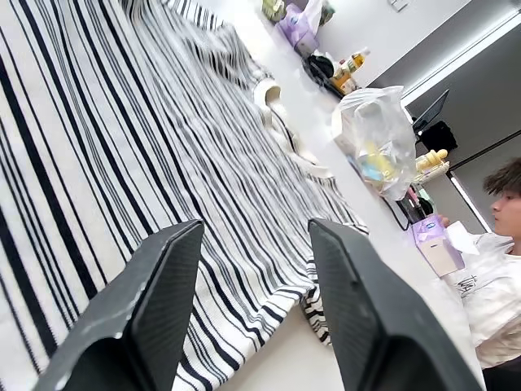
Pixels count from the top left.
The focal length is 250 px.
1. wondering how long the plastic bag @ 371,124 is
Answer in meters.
About 0.257 metres
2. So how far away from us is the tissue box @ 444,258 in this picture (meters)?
About 0.599 metres
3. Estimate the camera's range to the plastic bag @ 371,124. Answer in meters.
About 0.541 metres
